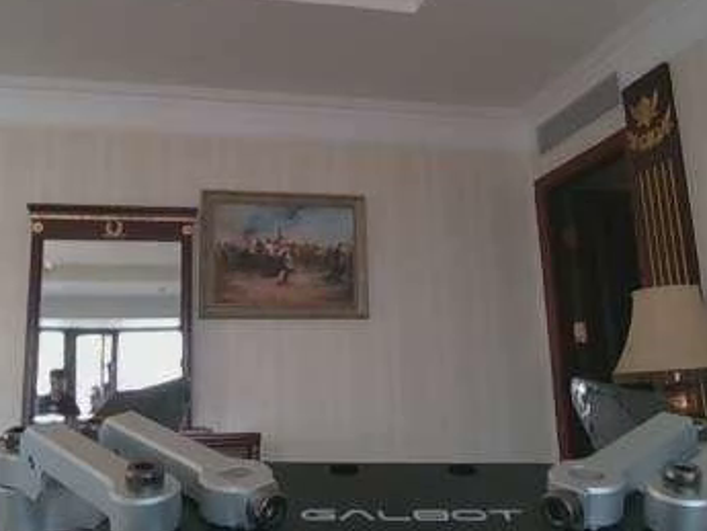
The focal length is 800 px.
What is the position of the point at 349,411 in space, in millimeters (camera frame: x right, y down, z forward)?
(-18, 671, 3784)

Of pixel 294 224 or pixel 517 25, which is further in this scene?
pixel 294 224

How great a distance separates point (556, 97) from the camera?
399.9cm

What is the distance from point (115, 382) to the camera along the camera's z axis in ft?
11.232

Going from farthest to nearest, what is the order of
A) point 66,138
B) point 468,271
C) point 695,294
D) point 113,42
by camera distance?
point 468,271
point 66,138
point 113,42
point 695,294

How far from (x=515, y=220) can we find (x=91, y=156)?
214.8 cm

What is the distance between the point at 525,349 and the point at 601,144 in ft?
3.626

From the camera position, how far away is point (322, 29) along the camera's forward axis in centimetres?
325.3

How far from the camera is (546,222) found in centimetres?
411.0

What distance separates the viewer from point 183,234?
3672 mm

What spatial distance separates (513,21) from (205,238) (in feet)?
5.499

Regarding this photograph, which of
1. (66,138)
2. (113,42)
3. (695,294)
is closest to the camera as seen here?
(695,294)

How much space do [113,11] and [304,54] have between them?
858mm

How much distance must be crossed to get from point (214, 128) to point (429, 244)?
121.2cm

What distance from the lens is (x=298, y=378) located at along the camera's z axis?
3.741 metres

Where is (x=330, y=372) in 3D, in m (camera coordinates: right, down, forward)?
(-0.104, 0.493, 3.792)

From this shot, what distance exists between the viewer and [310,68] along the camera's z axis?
3.633m

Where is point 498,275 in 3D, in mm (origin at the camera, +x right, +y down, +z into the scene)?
(745, 48, 4130)

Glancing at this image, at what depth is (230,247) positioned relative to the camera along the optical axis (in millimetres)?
3753

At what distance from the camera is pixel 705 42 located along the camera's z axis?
9.860 feet

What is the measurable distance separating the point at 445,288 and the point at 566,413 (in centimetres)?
82.5

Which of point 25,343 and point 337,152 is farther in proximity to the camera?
point 337,152

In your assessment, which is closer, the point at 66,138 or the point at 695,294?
the point at 695,294
